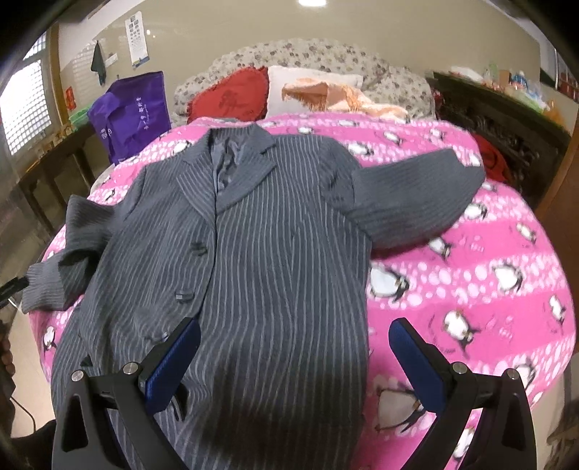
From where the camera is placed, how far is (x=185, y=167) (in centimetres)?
37.8

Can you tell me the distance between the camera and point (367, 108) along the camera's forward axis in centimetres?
62.2

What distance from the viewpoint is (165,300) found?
8.49 inches

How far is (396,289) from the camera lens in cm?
23.3

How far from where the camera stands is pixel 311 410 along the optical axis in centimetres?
13.9

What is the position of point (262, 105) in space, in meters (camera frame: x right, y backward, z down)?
(-0.124, -0.795, -0.638)

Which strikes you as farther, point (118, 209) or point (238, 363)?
point (118, 209)

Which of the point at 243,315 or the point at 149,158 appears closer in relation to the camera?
the point at 243,315

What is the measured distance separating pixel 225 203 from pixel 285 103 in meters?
0.660

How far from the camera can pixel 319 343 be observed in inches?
7.21

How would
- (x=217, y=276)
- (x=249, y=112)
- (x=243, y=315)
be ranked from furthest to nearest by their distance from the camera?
(x=249, y=112), (x=217, y=276), (x=243, y=315)

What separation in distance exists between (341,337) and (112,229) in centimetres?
38.6

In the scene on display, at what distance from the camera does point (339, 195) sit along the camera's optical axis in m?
0.279

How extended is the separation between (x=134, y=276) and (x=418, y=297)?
1.156 ft

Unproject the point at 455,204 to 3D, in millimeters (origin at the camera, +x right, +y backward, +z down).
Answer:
(264, -283, -81)

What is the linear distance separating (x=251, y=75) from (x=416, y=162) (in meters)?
0.845

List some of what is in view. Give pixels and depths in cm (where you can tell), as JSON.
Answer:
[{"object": "purple tote bag", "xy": [136, 114], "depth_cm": 54.1}, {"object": "pink penguin-print bed cover", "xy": [489, 289]}, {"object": "grey pinstriped jacket", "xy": [261, 260], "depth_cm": 24.9}]

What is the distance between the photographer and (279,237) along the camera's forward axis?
270mm
